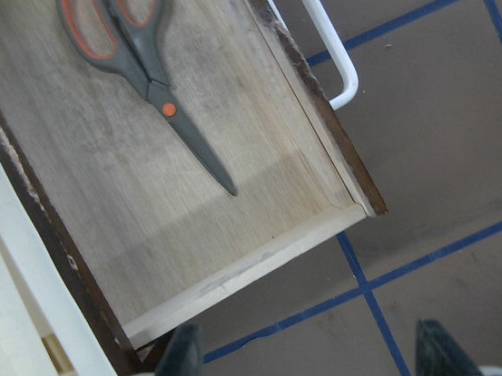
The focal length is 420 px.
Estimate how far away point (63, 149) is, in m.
0.31
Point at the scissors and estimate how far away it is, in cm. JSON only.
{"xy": [132, 58], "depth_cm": 30.7}
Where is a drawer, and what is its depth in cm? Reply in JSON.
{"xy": [149, 243], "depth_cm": 32.2}
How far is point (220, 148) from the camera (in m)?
0.32
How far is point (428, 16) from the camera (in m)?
0.43
